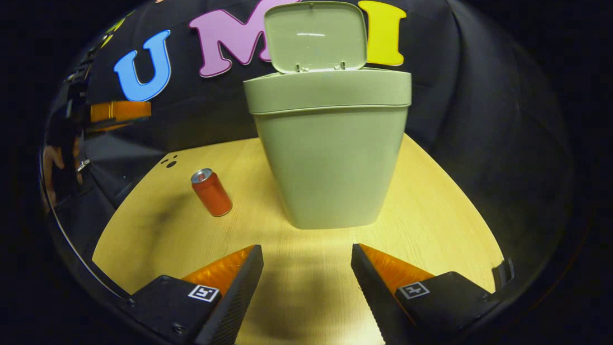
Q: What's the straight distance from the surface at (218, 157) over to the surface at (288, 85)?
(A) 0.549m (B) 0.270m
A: A
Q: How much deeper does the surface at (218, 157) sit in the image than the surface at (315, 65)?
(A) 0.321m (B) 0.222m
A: A
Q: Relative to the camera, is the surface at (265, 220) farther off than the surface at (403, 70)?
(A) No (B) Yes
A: A
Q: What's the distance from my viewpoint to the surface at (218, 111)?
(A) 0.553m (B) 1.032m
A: A
